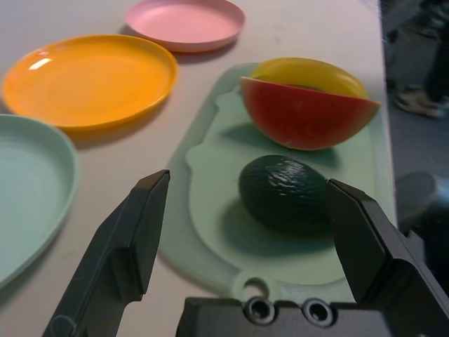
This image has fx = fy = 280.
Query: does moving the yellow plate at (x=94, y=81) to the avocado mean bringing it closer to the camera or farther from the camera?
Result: closer
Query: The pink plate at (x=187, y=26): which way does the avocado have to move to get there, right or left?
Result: left
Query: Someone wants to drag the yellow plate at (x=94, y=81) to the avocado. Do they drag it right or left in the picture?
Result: right
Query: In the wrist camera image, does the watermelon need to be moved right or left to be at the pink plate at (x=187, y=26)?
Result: left
